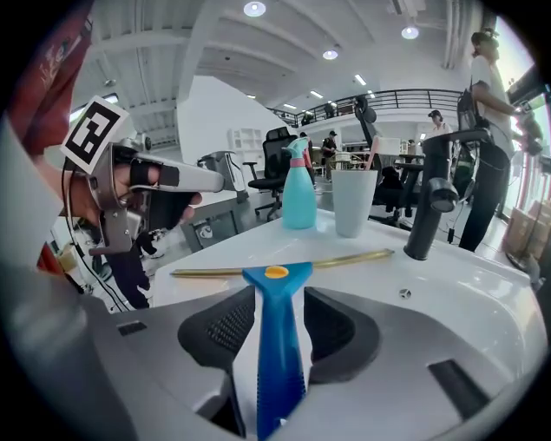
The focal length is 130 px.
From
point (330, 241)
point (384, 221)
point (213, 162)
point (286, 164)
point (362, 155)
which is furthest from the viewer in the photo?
point (362, 155)

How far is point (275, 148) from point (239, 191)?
4.273ft

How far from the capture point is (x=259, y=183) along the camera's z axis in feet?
4.824

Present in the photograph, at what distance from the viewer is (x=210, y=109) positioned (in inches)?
105.87

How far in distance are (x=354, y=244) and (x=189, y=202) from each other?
27.8 cm

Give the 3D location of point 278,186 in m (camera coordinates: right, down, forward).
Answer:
(0.037, -0.374, 1.405)

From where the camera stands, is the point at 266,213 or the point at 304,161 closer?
the point at 304,161

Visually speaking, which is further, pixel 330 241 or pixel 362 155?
pixel 362 155

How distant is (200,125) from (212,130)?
0.359 meters

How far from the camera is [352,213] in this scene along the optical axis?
0.216 meters

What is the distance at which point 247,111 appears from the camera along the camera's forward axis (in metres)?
3.345

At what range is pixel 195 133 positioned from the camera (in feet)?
8.182

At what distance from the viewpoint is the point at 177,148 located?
13.868ft

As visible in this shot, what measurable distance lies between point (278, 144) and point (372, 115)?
1.228 m

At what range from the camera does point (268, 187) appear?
4.653ft

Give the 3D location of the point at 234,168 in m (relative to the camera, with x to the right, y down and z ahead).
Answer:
(-0.842, -1.063, 2.548)

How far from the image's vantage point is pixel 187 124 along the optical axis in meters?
2.247

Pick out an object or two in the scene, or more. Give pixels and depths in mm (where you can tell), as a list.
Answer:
- toothbrush (372, 153)
- pink collar (298, 162): 257 mm
